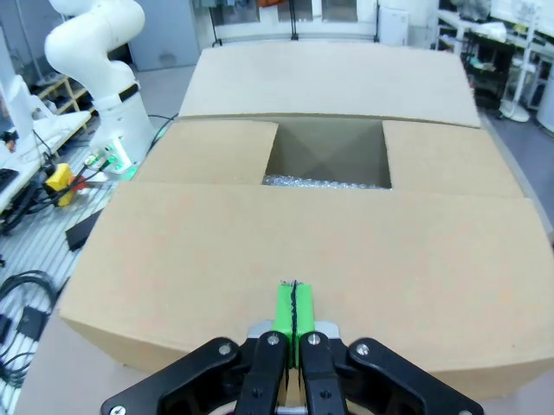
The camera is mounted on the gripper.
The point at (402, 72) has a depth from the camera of 31.6 centimeters.
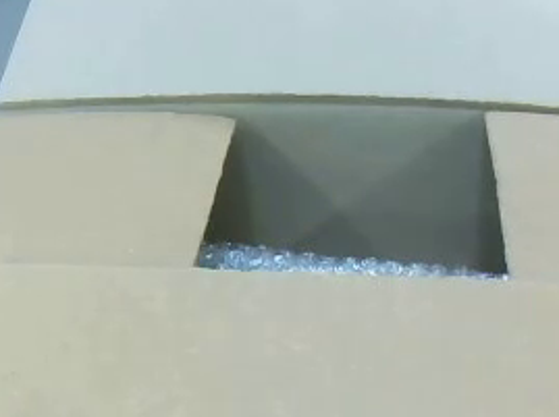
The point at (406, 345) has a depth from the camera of 19.3 centimeters.
